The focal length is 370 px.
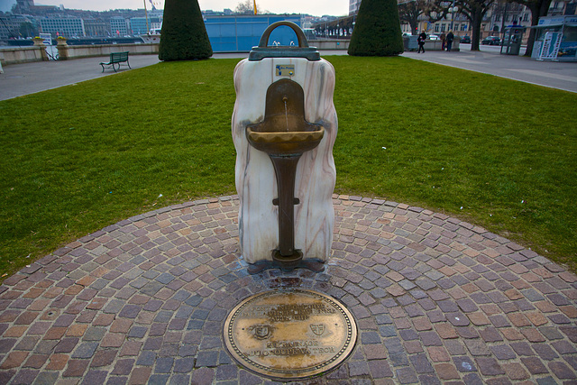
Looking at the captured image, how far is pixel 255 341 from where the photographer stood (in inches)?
118

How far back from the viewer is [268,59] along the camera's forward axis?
3.18m

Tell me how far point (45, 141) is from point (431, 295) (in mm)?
8396

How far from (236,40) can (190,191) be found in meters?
28.2

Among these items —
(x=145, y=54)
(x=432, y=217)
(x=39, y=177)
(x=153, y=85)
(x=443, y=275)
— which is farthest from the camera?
(x=145, y=54)

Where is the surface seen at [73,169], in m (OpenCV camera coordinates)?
(-3.89, -0.42, 6.70)

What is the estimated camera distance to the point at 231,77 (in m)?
15.2

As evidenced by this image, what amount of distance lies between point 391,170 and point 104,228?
15.1 feet

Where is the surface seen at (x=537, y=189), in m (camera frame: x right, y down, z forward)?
(3.83, -0.04, 5.68)

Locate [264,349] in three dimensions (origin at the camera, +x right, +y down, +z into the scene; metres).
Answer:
(-0.19, 1.24, 2.93)

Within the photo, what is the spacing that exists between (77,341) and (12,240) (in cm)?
236

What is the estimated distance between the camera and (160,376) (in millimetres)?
2711

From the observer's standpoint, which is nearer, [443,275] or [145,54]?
[443,275]

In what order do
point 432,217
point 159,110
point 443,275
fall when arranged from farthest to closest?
point 159,110
point 432,217
point 443,275

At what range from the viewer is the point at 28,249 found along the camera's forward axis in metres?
4.37

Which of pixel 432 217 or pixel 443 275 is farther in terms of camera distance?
pixel 432 217

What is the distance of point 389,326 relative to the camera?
3.16 m

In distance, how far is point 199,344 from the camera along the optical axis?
2.98 metres

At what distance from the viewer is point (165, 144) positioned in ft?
26.0

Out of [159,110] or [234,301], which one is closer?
[234,301]

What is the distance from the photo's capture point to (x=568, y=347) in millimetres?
2916

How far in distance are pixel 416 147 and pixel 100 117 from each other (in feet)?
26.3

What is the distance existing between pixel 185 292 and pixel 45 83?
615 inches
